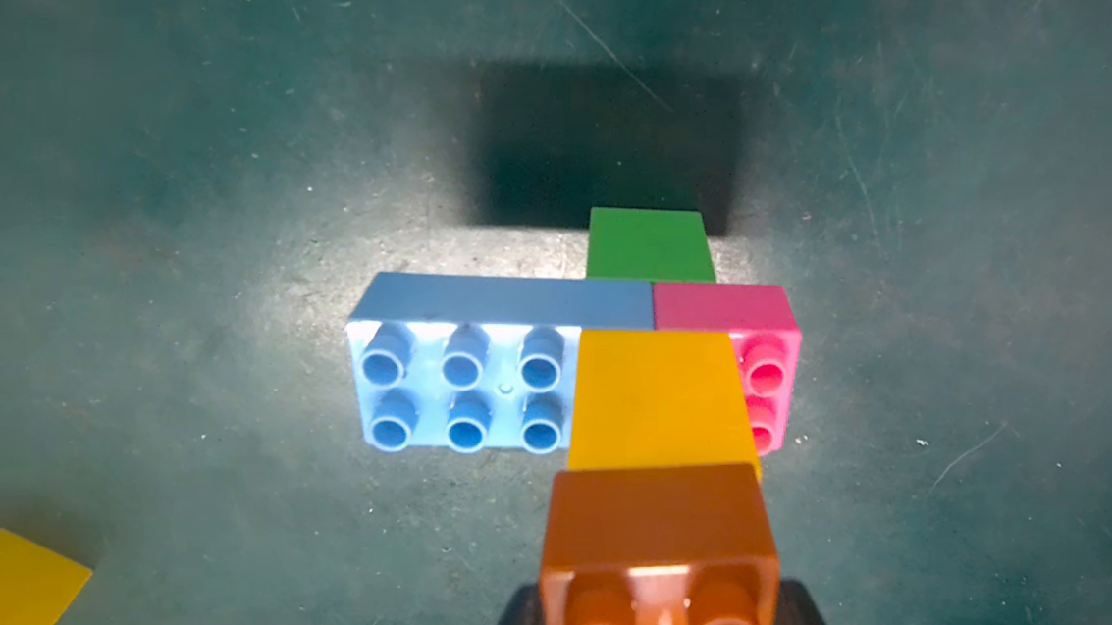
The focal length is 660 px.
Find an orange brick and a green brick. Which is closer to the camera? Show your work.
Orange brick: at (657, 545), depth ≈ 8.8 cm
Green brick: at (643, 246), depth ≈ 16.7 cm
Compare the depths: 8.8 < 16.7
Closer to the camera: orange brick
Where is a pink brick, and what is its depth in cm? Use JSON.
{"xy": [748, 312], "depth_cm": 14.0}
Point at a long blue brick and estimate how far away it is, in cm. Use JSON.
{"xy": [466, 348], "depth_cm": 13.5}
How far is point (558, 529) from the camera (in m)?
0.09
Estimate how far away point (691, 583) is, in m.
0.09
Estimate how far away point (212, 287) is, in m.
0.20
